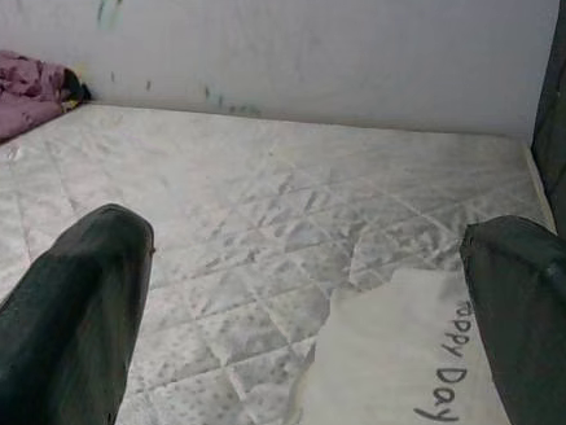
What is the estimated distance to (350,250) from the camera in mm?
867

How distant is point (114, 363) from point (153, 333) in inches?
25.75

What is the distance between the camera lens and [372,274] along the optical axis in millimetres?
811

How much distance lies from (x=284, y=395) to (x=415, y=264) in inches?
12.81

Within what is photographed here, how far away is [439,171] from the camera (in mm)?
1105

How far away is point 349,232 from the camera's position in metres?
0.913

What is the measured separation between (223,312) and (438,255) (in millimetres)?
357

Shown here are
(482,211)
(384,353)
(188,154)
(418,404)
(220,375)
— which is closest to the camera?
(418,404)

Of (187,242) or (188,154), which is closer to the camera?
(187,242)

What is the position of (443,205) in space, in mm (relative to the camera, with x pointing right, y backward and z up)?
(297, -984, 13)

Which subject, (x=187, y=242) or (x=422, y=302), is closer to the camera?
(x=422, y=302)

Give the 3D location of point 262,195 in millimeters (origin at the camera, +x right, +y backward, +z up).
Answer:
(-42, -1037, 34)

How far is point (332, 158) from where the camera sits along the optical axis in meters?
1.176

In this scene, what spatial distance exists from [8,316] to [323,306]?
27.60 inches

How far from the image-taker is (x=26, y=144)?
4.266ft

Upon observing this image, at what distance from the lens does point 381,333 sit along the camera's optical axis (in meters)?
0.511

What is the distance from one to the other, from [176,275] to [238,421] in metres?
0.292

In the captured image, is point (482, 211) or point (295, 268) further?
point (482, 211)

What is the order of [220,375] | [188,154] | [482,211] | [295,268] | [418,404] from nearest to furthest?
[418,404]
[220,375]
[295,268]
[482,211]
[188,154]

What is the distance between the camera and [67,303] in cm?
6.5

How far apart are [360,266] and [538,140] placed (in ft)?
1.947

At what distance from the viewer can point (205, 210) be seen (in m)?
0.990

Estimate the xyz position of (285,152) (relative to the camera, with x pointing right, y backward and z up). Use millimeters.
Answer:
(5, -1219, 139)
